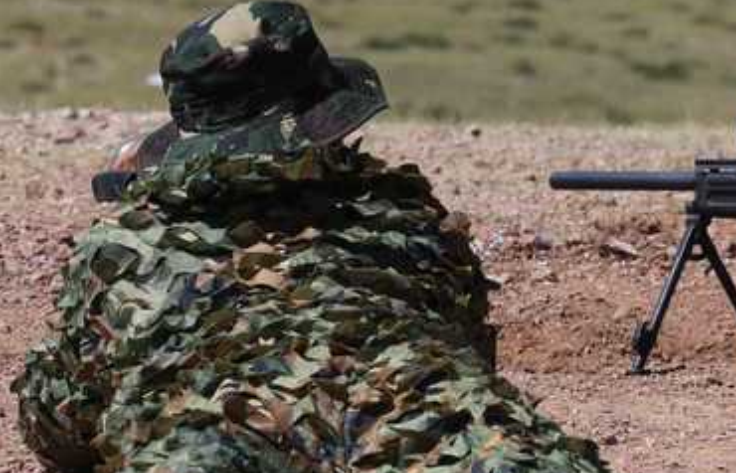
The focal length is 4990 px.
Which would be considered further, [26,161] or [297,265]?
[26,161]

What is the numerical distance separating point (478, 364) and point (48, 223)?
29.8 feet

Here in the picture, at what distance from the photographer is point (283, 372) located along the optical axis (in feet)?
40.8

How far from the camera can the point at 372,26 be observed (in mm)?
66950

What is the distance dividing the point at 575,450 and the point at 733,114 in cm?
3945

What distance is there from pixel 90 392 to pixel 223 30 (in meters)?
1.06

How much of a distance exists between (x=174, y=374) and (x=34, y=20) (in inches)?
2174

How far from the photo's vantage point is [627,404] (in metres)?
16.9

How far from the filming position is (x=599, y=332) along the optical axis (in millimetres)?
19141

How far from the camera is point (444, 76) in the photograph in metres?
57.9

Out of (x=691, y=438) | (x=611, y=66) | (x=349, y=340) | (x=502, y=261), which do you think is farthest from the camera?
(x=611, y=66)

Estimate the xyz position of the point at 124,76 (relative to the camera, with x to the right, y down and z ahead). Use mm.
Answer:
(-2836, -1864, 58188)

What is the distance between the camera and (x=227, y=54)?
522 inches

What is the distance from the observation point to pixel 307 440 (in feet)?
39.8

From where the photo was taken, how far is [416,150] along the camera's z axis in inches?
1012

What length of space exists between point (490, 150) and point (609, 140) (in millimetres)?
1636

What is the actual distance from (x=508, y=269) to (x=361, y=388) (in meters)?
8.42

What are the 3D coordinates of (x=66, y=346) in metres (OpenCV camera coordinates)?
(-0.81, 0.30, 13.53)

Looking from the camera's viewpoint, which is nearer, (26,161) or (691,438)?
(691,438)

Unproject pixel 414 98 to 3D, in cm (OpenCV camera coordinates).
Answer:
(51, -150, 5428)

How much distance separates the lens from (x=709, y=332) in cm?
1935

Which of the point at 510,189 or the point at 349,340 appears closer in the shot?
the point at 349,340

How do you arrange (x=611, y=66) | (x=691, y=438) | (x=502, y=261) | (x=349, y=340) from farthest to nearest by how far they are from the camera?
(x=611, y=66)
(x=502, y=261)
(x=691, y=438)
(x=349, y=340)
